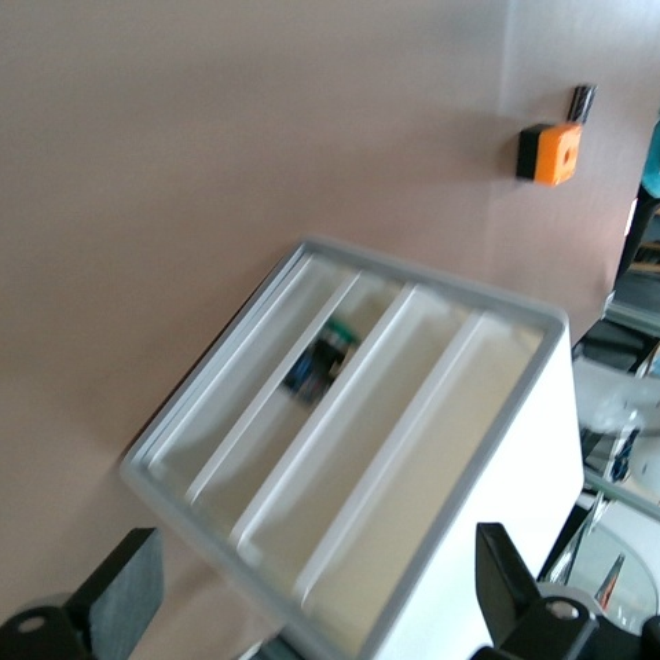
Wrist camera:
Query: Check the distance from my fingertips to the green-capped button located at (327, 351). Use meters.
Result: Approximately 0.317 m.
